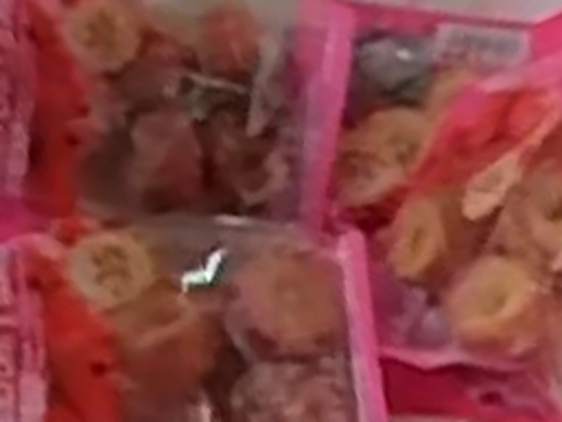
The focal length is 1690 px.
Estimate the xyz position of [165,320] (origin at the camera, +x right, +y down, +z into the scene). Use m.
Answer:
(-0.031, 0.030, 0.467)

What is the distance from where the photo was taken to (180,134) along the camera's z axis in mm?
522

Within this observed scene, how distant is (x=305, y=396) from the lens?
467mm

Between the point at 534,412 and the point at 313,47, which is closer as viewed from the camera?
the point at 534,412

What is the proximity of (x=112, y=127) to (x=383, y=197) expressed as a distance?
0.088 meters

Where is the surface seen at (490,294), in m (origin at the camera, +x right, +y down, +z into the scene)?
(0.059, 0.023, 0.470)

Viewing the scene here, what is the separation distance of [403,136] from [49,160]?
0.368ft

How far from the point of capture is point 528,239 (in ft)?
1.548

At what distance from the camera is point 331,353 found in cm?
48.0

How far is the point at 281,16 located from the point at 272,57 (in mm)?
27

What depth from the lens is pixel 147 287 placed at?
466mm

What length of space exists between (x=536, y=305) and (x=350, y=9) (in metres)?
0.125

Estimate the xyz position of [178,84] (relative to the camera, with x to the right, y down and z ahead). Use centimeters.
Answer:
(-3.2, -3.9, 53.1)

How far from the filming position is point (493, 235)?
0.467 metres

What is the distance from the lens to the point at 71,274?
0.471 m

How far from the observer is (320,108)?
537 mm

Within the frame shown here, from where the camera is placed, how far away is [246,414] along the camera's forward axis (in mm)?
464

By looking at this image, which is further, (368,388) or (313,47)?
(313,47)

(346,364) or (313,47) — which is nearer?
(346,364)

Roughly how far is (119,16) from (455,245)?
0.128 m

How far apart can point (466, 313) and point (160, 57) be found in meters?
0.134
